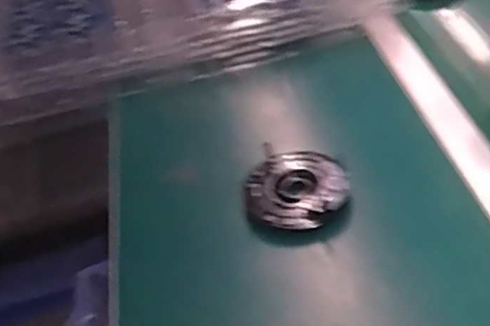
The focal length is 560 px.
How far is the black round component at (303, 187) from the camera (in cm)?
55.2
